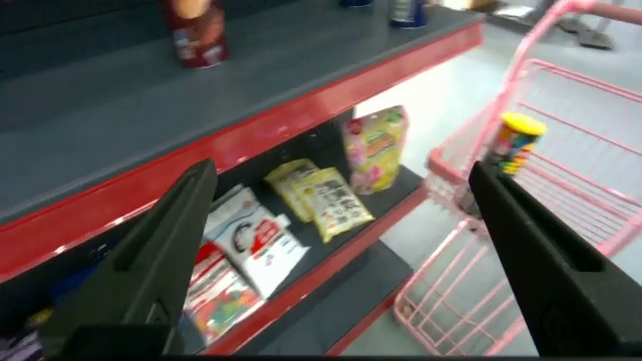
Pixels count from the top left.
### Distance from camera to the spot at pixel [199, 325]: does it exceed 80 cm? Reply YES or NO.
NO

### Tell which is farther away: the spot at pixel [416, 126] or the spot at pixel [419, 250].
the spot at pixel [416, 126]

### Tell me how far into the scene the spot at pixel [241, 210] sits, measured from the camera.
70.6 cm

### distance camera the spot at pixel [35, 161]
30.9 cm

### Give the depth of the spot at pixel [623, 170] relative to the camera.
171.1 cm

